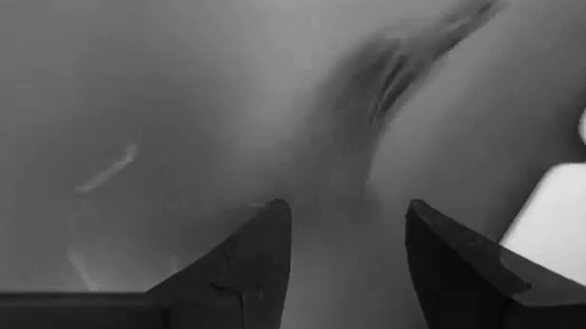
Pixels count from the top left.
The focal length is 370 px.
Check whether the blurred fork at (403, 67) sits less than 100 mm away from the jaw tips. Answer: Yes
